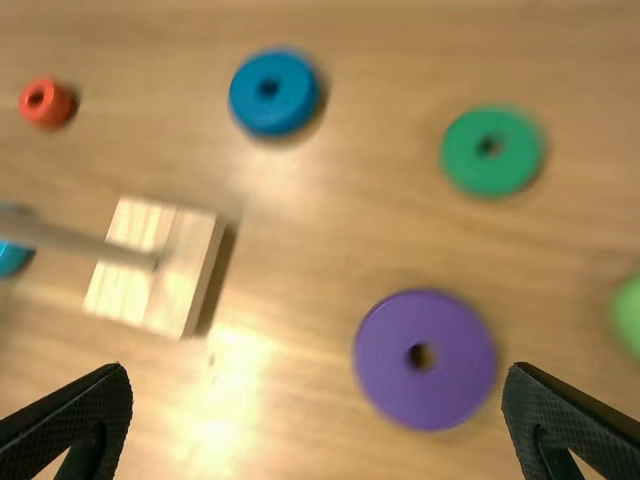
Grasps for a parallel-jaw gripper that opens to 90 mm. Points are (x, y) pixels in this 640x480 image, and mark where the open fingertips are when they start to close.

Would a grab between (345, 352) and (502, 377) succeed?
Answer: Yes

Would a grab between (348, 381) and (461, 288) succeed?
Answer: Yes

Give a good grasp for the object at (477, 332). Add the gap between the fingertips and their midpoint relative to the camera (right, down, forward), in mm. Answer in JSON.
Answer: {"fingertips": [[351, 387], [495, 326]], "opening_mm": 90, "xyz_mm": [63, 67, 225]}

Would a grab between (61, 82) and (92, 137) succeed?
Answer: No

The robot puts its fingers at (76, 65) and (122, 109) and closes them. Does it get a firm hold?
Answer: No

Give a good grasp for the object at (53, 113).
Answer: [[33, 137], [73, 80]]

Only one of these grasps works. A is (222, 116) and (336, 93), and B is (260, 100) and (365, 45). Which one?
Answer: A

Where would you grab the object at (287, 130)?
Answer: [[227, 129], [327, 68]]

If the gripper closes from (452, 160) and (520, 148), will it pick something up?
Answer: No

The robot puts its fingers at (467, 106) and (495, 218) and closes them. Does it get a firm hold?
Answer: Yes

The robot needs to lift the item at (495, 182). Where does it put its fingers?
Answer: [[426, 139], [553, 179]]

